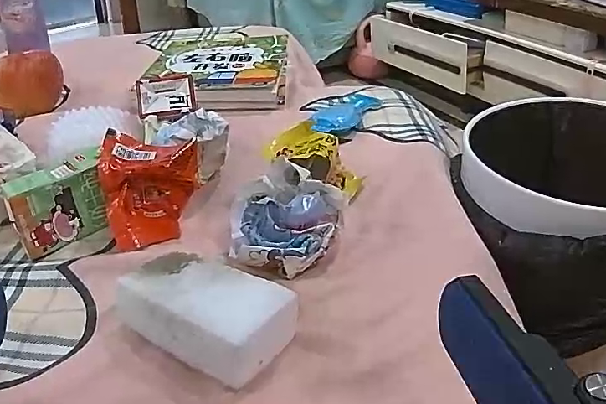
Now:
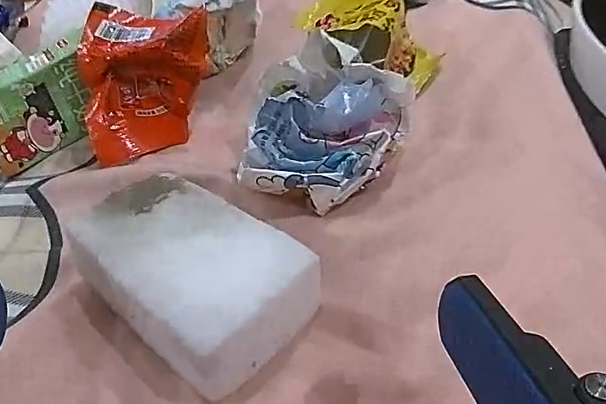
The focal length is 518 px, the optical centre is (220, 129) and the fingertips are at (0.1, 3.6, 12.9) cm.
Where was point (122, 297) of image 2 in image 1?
[161, 328]
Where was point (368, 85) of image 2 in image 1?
[317, 195]
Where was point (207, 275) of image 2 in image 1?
[223, 310]
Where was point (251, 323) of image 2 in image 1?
[261, 333]
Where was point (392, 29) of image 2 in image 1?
[330, 158]
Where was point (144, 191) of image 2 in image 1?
[171, 261]
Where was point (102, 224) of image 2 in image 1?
[146, 280]
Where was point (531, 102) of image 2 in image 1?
[431, 206]
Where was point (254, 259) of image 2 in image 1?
[255, 299]
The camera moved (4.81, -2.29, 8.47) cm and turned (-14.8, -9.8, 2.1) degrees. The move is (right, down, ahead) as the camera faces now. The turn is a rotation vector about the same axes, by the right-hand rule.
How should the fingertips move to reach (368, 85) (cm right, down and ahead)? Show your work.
Same point in image 1: (317, 195)
Lens distortion: small
Corrected for the turn = (317, 195) rotated by (14.8, 9.8, -2.1) degrees = (413, 55)
Shift in x = 413 - 368 = 45 px
Pixels from centre = 413 - 220 = 193 px
Depth = (focal length * move right - pixels from centre * move ahead) / shift = (518 * 4.81 - 193 * 8.47) / 45 = (2491.58 - 1634.71) / 45 = 856.87 / 45 = 19.0 cm
Right of the camera: about 5.6 cm
Down from the camera: about -1.7 cm
Offset = (right, down, depth) - fingertips = (5.6, -1.7, 19.0) - (0.1, 3.6, 12.9) = (5.5, -5.3, 6.1) cm
Between the fingers? no
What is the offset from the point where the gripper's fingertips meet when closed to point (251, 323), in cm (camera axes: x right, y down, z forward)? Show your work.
Same point in image 1: (261, 333)
Lens distortion: small
Corrected for the turn = (261, 333) rotated by (14.8, 9.8, -2.1) degrees = (352, 190)
Shift in y = 190 - 323 = -133 px
Pixels from centre = 190 - 129 = 61 px
Depth = (focal length * move down - pixels from centre * move ahead) / shift = (518 * (-2.29) - 61 * 8.47) / (-133) = (-1186.22 - 516.67) / (-133) = -1702.89 / (-133) = 12.8 cm
Right of the camera: about 0.8 cm
Down from the camera: about 5.1 cm
Offset = (right, down, depth) - fingertips = (0.8, 5.1, 12.8) - (0.1, 3.6, 12.9) = (0.7, 1.5, -0.1) cm
Between the fingers? maybe
